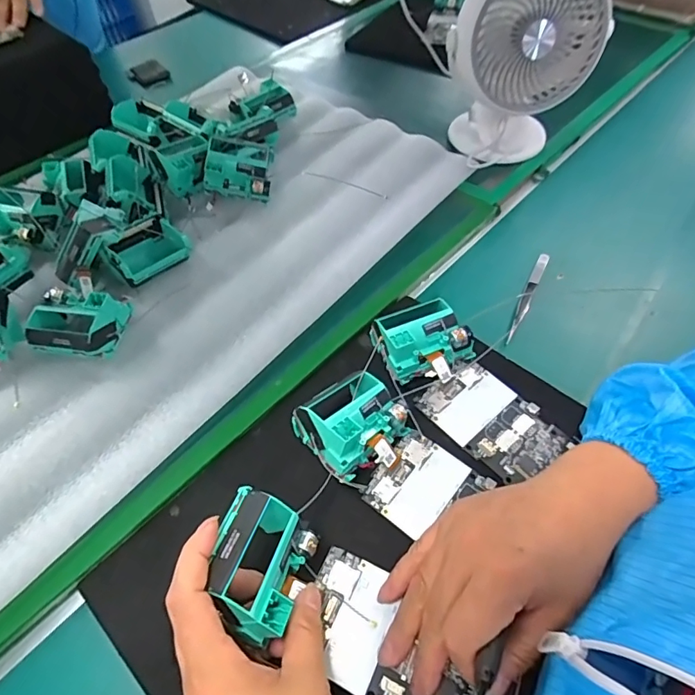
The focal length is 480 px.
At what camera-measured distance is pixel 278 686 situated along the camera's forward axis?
0.737 feet

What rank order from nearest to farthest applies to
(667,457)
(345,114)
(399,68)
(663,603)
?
(663,603) < (667,457) < (345,114) < (399,68)

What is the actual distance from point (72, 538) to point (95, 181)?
36.8 cm

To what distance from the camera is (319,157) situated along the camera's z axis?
0.577m

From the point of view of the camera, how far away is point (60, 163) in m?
0.518

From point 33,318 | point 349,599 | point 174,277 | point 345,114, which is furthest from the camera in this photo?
point 345,114

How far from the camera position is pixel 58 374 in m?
0.400

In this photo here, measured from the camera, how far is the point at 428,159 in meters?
0.574

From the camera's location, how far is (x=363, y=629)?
0.958ft

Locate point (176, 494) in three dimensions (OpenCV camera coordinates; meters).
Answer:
(-0.123, 0.106, 0.344)

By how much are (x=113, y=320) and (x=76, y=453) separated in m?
0.112

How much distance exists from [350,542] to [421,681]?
0.087 metres

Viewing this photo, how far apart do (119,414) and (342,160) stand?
387mm

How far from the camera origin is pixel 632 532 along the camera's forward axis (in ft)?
0.870

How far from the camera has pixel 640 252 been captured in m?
0.904

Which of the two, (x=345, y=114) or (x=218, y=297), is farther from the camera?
(x=345, y=114)

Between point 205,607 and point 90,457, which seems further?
point 90,457

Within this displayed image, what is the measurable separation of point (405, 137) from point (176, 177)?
28.1 centimetres

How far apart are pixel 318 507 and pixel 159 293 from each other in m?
0.254

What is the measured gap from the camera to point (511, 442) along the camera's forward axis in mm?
359

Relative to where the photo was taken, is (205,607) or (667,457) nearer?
(205,607)

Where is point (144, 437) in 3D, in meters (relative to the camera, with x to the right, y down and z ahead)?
(-0.155, 0.068, 0.364)

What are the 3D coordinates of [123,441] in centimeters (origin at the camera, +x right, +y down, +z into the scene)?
(-17.0, 7.2, 36.3)
